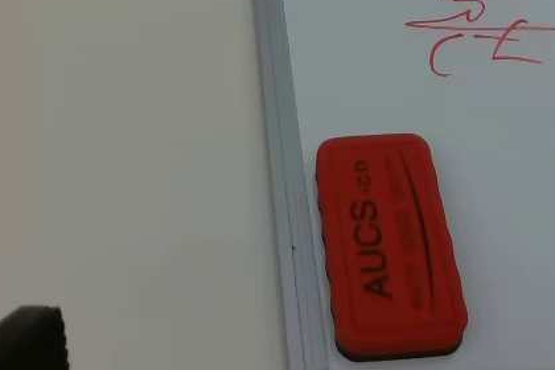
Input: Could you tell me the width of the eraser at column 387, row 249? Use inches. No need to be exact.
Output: Approximately 2 in.
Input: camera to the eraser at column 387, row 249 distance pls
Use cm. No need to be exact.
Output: I'd estimate 37 cm.
